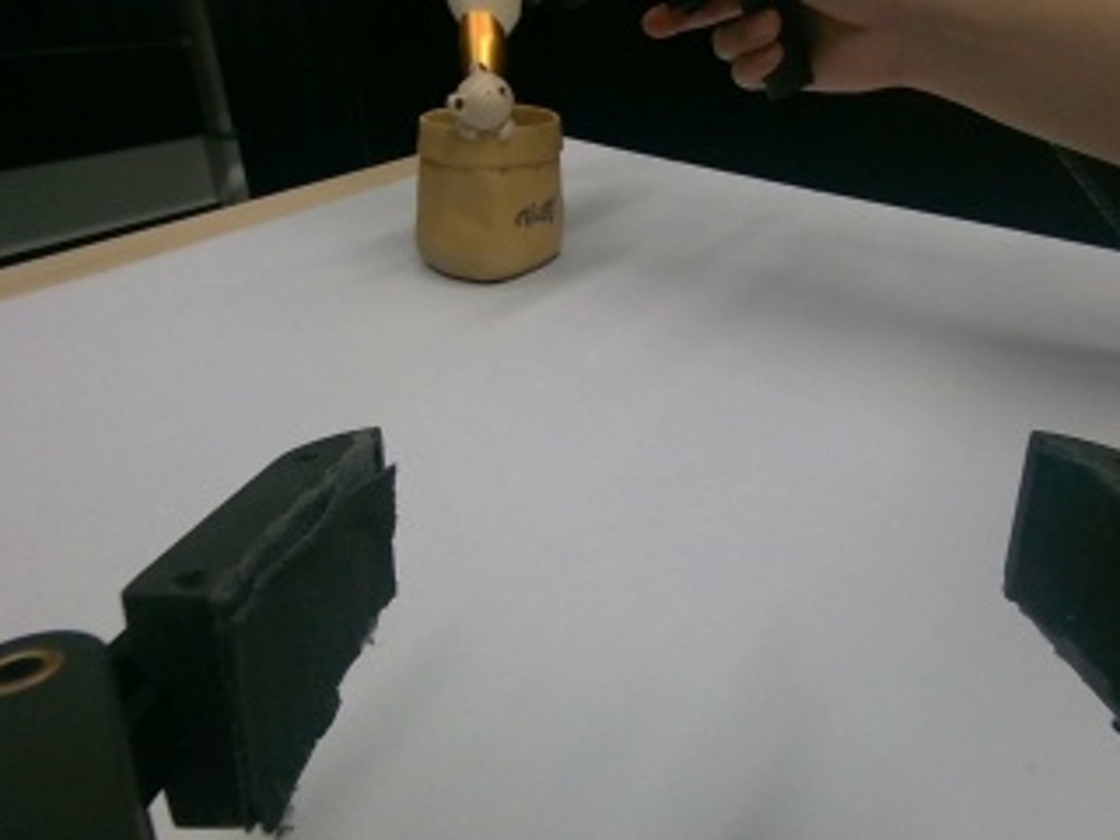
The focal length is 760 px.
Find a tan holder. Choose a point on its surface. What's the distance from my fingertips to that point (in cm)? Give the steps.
Where the fingertips would meet: at (698, 470), depth ≈ 11.4 cm
Tan holder: at (491, 215), depth ≈ 38.8 cm
Ahead = object depth - fingertip depth = 38.8 - 11.4 = 27.4 cm
Right of the fingertips ≈ -8.2 cm
Down from the fingertips ≈ -11.2 cm
Straight-line distance = sqrt(ahead^2 + right^2 + down^2) = sqrt(27.4^2 + (-8.2)^2 + (-11.2)^2) = 30.7 cm
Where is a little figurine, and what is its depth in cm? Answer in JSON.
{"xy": [481, 106], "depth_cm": 35.5}
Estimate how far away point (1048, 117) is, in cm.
34.1
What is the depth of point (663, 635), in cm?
21.8
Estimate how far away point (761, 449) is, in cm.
29.8
